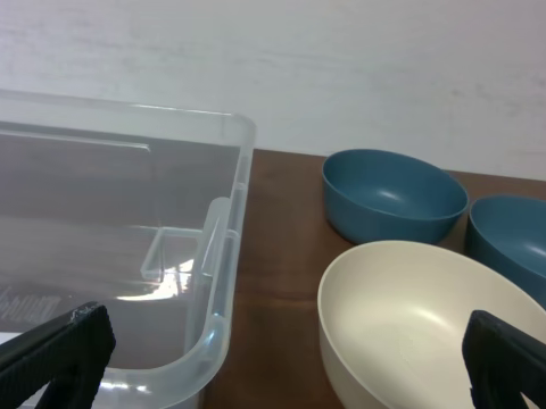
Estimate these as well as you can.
Input: whats the distance gripper tips -> the container @ (84, 191)
Round it. Tell me briefly.
Output: Estimated at 14 inches.
